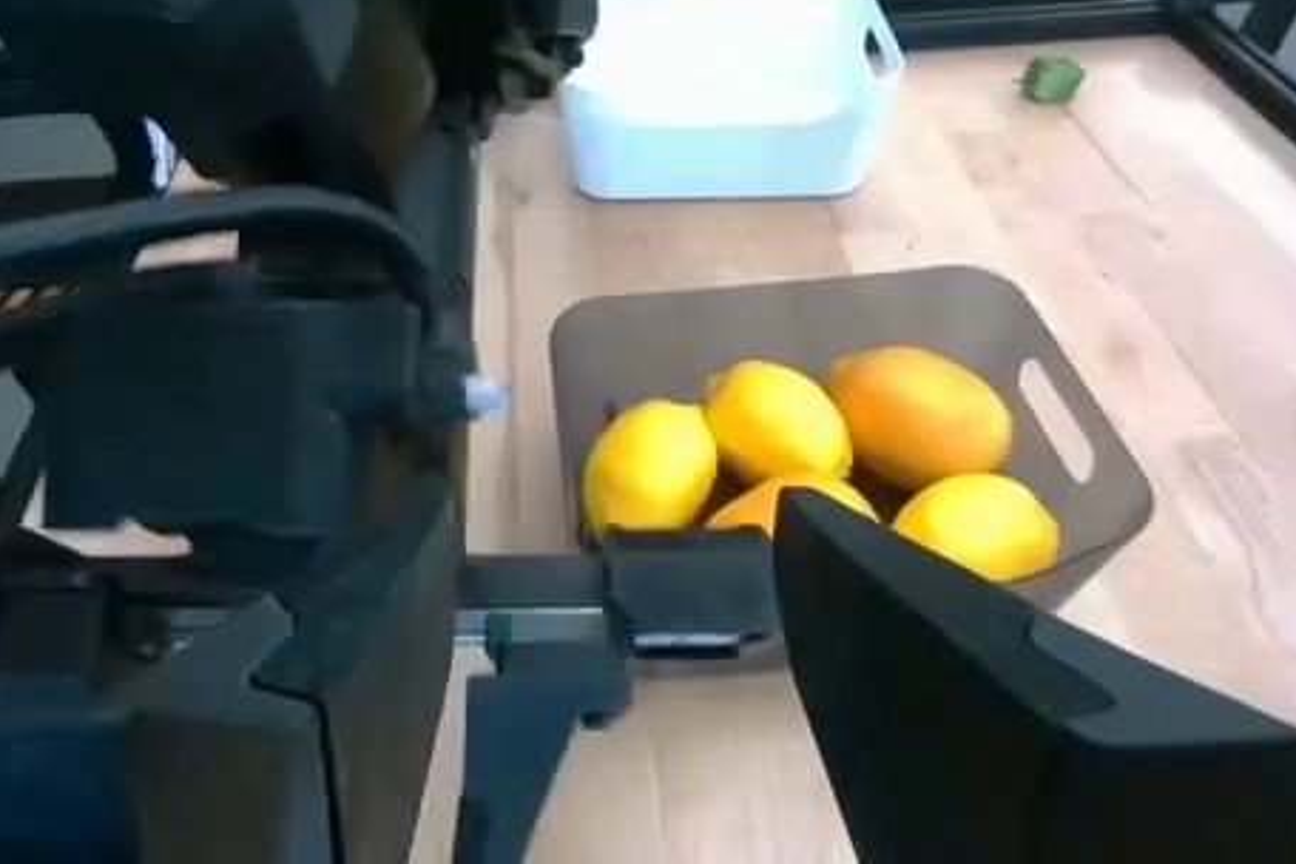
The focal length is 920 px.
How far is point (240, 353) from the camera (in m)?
0.134
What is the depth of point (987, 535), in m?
0.327
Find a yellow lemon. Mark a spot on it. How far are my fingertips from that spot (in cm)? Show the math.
Where the fingertips would meet: at (630, 512), depth ~ 10.9 cm
Yellow lemon: at (652, 464), depth ~ 36.3 cm
Forward = object depth - fingertip depth = 36.3 - 10.9 = 25.4 cm
Right of the fingertips ~ 3.3 cm
Down from the fingertips ~ 2.4 cm
Straight-line distance = sqrt(forward**2 + right**2 + down**2) = sqrt(25.4**2 + 3.3**2 + 2.4**2) = 25.7 cm
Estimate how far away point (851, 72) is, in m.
0.592
